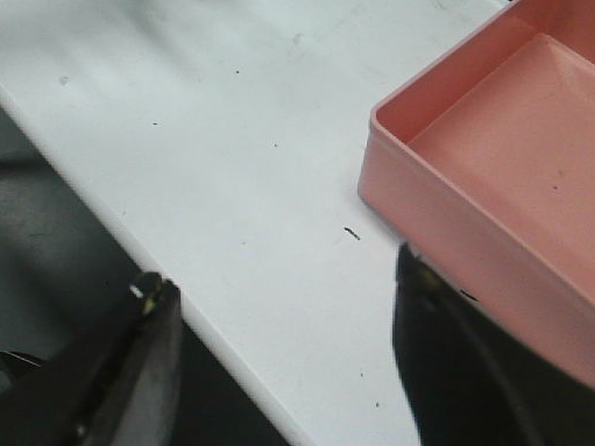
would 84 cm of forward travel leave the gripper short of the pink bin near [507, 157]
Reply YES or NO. NO.
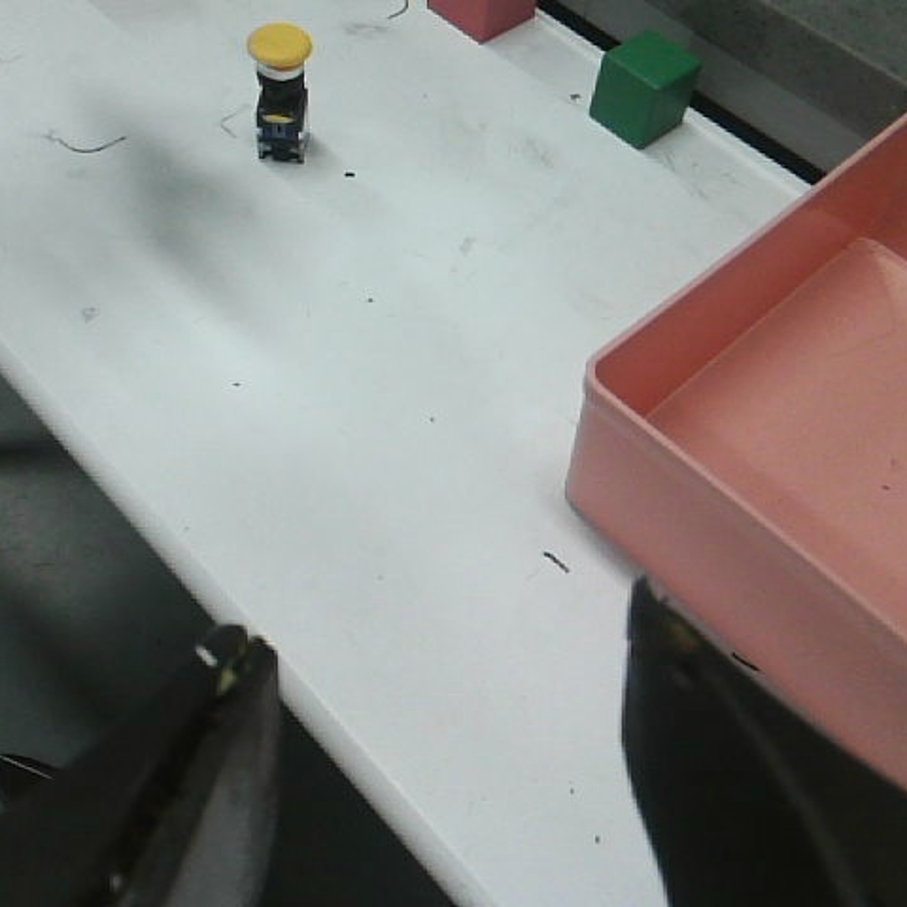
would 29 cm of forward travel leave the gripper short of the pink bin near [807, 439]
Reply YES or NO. YES.
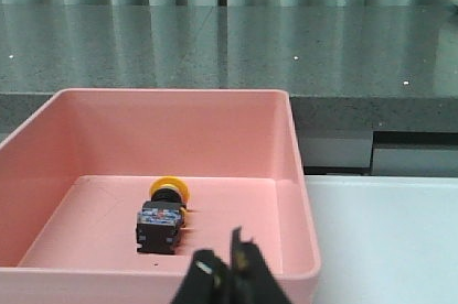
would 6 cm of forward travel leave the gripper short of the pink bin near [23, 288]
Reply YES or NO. YES.
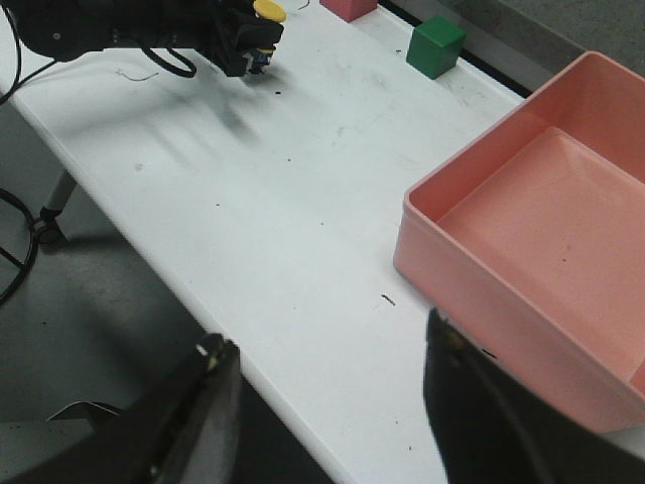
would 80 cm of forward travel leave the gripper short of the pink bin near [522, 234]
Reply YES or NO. NO.
